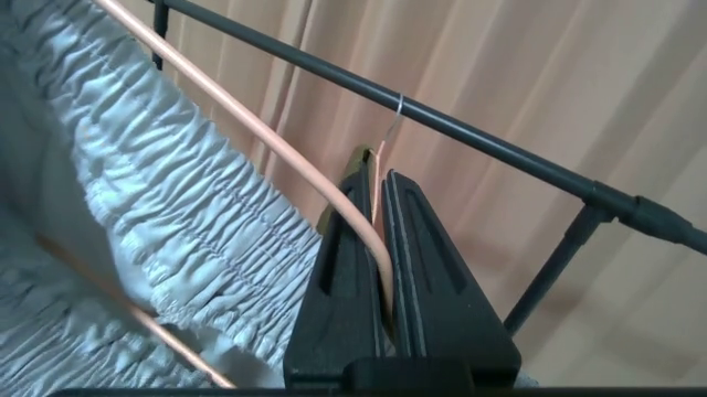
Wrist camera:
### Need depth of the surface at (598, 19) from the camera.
54.0 cm.

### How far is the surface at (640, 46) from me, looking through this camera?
53.3 cm.

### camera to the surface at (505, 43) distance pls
59.6 cm.

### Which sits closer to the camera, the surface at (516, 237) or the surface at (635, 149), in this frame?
The surface at (635, 149).

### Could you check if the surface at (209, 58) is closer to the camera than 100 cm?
Yes.

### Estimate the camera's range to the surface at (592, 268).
69.0 cm.

